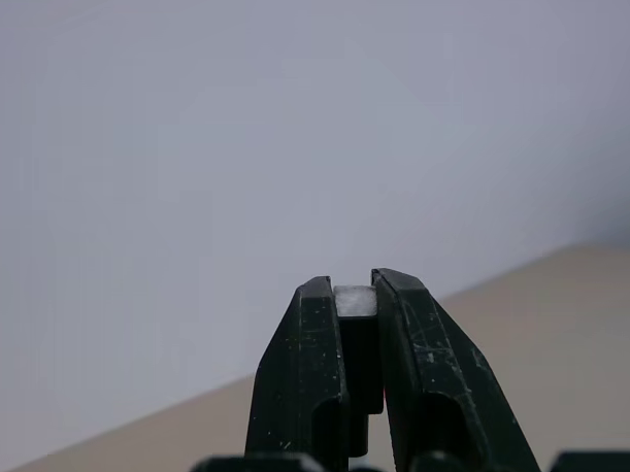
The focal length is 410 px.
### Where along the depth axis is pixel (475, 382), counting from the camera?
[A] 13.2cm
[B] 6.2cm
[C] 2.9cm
B

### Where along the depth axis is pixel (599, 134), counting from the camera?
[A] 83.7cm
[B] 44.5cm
A

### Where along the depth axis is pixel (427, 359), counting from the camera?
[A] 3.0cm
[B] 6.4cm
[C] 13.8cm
B

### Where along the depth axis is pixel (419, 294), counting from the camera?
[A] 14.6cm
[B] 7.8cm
B

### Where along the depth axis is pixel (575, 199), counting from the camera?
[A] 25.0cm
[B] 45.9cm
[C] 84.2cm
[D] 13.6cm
C

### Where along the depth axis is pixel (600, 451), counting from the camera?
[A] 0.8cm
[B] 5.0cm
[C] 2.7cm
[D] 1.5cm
B

